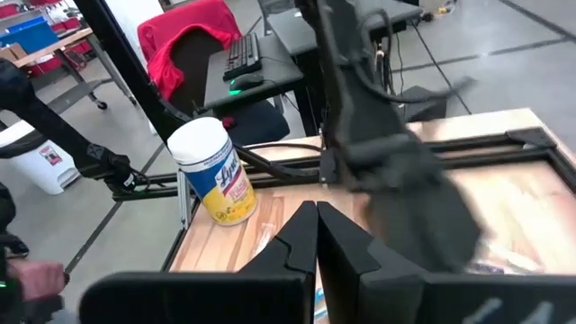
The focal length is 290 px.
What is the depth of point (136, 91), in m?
0.556
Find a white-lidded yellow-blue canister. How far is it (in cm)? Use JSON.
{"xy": [201, 148], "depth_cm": 51.4}
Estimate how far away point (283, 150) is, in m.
0.779
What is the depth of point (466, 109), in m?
2.078
